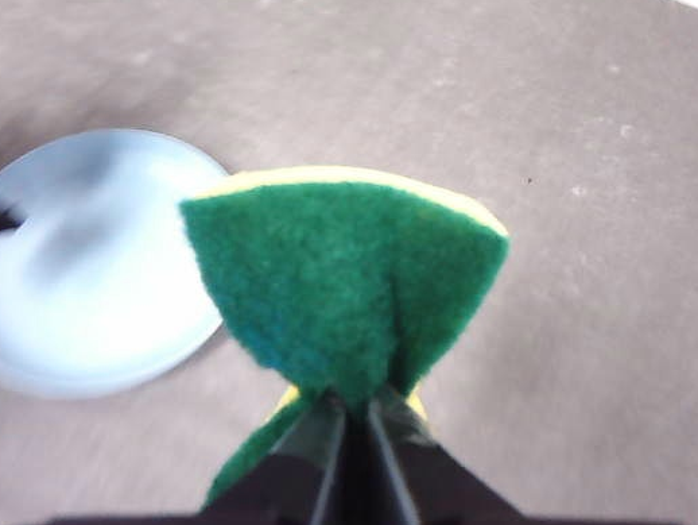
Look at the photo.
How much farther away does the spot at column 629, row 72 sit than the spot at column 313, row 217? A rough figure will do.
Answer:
44 centimeters
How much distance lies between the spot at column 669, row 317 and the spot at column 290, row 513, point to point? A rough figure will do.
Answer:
45 centimeters
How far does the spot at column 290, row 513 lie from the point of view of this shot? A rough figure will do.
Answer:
8 centimeters
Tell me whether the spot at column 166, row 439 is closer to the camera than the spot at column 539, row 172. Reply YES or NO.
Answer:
YES
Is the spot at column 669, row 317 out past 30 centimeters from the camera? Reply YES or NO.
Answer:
YES
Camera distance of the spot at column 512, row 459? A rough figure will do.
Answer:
40 centimeters
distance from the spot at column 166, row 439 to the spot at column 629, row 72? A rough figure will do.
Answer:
51 centimeters
